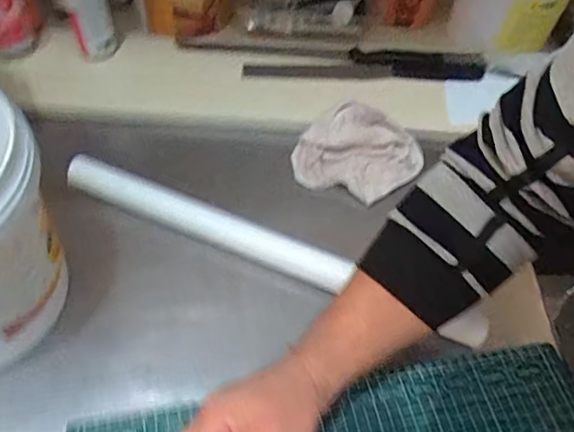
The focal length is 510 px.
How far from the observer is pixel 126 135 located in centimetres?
65.3

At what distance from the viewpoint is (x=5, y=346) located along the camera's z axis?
0.453 meters

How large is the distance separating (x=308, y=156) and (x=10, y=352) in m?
0.377

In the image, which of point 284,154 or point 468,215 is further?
point 284,154

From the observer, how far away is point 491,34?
724 millimetres

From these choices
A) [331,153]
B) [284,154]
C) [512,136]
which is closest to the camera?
[512,136]

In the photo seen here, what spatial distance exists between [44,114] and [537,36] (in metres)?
0.653

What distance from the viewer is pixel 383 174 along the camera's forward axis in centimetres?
60.9

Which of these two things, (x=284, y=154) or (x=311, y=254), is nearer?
(x=311, y=254)

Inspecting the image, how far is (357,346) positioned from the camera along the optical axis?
369 millimetres

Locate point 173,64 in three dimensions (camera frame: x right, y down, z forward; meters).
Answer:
(-0.154, -0.204, 0.701)

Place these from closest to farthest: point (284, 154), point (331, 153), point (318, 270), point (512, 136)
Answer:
1. point (512, 136)
2. point (318, 270)
3. point (331, 153)
4. point (284, 154)

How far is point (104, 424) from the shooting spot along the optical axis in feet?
1.360

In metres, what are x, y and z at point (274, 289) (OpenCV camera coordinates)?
(-0.013, 0.075, 0.522)

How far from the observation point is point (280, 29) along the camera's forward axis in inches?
28.86

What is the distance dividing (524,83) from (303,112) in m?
0.368

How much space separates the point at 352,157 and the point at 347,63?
0.192 m

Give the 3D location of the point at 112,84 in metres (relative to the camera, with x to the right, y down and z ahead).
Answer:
(-0.217, -0.164, 0.641)

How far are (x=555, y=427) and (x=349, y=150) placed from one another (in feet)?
1.143

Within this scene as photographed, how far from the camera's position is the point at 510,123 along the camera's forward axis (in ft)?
1.156

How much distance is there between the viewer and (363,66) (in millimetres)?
732

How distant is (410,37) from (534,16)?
16.1 centimetres

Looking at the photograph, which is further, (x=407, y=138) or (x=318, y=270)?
(x=407, y=138)
